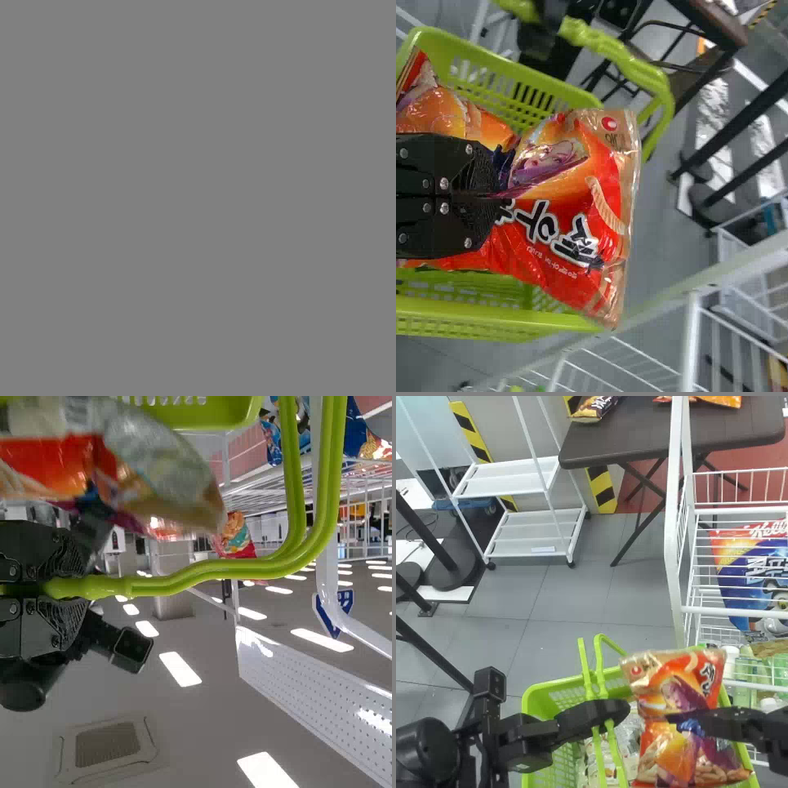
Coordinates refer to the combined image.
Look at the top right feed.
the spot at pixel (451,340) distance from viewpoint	101 cm
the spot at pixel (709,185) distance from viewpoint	227 cm
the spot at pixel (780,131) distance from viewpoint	382 cm
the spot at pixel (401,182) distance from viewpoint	11 cm
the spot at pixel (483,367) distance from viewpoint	101 cm
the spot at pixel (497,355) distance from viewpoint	104 cm
